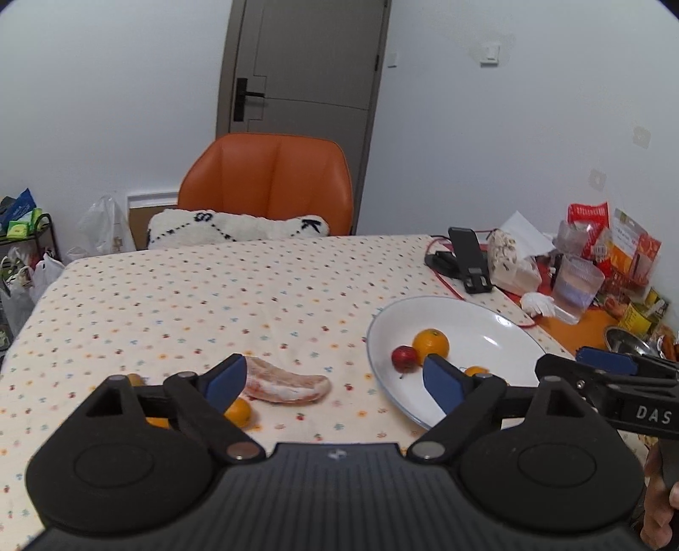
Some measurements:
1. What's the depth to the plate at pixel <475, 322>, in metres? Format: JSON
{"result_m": 0.354}
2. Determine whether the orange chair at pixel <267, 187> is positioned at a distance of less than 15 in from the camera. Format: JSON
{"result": false}
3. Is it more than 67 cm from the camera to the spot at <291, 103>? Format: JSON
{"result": true}
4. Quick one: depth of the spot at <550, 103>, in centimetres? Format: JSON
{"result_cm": 71.8}
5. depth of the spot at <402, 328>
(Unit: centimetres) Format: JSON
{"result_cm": 33.6}
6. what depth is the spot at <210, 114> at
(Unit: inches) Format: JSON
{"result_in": 54.1}
